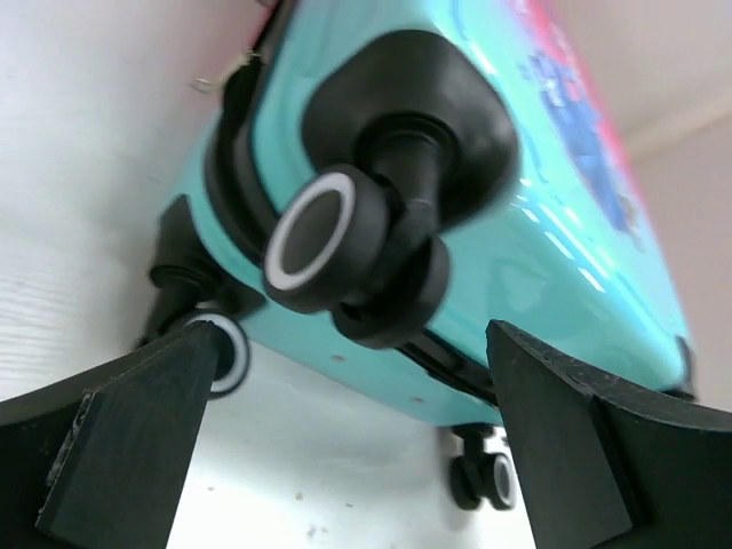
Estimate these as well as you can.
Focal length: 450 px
Input: Is the spot at (x=175, y=85) at less than 19 centimetres from the camera? True or false?
Output: false
Input: Check which of the spot at (x=313, y=353) and the spot at (x=92, y=240) is farther from the camera.
Output: the spot at (x=313, y=353)
Input: Is the distance from the camera to the spot at (x=103, y=456) smaller than the distance from the camera to the spot at (x=694, y=192)? True or false?
Output: true
Input: Estimate the distance that separates the spot at (x=709, y=334) and the spot at (x=694, y=192). Roughly is fine. Write numbers in words.
Output: twenty-five centimetres
Input: which one is more distant the spot at (x=709, y=334) or the spot at (x=148, y=478)
Output: the spot at (x=709, y=334)
